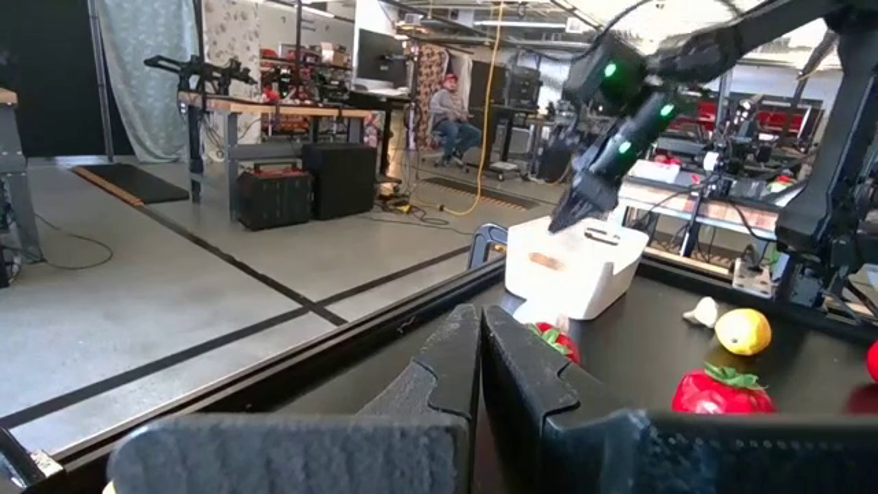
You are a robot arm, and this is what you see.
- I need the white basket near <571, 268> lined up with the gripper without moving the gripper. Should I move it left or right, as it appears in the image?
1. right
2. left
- 2
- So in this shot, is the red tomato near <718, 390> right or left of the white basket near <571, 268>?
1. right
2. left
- 1
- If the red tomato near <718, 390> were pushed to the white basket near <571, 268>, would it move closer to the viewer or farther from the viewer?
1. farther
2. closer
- 1
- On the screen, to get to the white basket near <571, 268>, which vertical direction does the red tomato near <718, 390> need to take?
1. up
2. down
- 1
